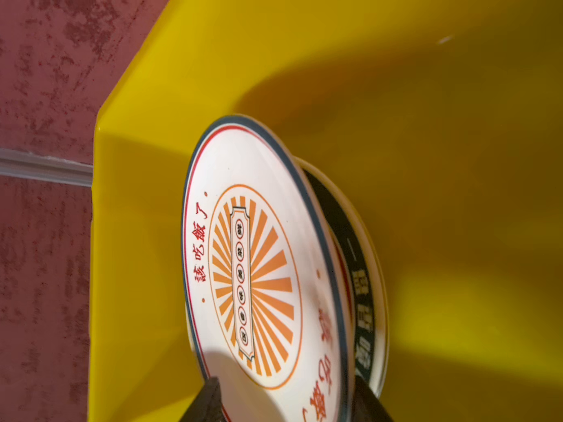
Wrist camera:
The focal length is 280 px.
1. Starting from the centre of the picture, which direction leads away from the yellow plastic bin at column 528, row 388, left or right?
left
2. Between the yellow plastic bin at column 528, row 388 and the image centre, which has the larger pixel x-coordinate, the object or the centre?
the object
